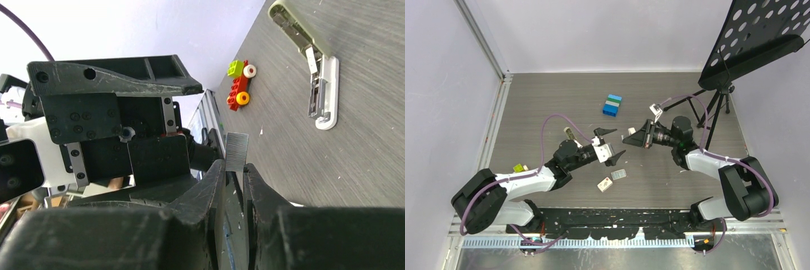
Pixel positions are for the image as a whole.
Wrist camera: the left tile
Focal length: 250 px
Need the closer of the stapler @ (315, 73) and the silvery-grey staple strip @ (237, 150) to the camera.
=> The silvery-grey staple strip.
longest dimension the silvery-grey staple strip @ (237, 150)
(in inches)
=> Somewhere around 0.9 in.
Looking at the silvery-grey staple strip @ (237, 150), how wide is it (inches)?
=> It measures about 0.5 in.
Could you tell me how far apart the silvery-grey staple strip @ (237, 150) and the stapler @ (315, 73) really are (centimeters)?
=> approx 23.2 cm
